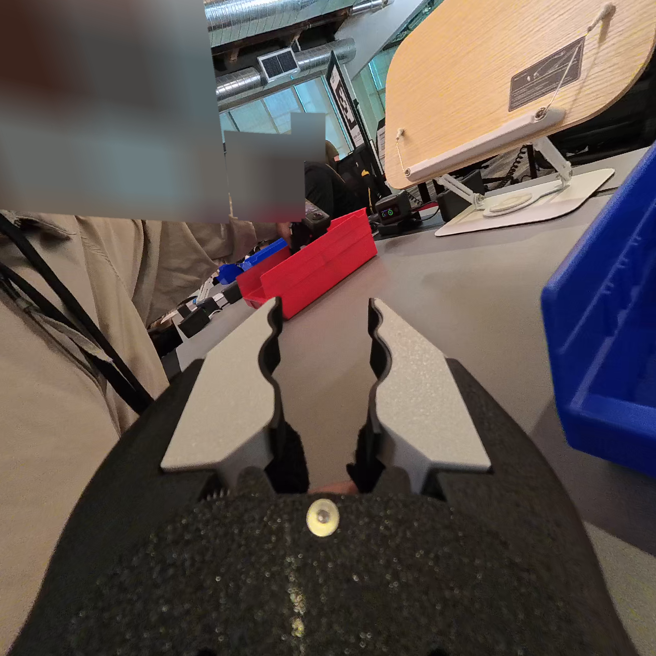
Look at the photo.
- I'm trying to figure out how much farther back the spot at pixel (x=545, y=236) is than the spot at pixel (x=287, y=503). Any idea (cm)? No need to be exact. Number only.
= 30
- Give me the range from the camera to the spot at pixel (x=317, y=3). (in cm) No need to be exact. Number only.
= 349
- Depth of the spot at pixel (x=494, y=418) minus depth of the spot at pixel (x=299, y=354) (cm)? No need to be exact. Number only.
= -33
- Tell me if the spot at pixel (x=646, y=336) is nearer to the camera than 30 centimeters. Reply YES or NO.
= YES
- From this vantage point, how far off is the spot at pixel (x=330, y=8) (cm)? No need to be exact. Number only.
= 367
